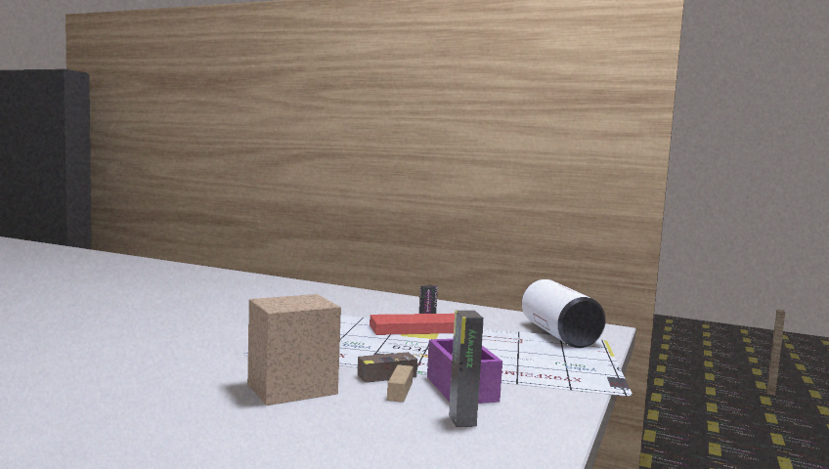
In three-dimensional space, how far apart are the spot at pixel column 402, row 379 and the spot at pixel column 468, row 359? 92 millimetres
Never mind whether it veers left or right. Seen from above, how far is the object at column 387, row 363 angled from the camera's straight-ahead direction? 65 degrees
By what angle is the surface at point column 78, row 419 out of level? 0 degrees
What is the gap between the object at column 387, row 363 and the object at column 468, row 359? 98 millimetres
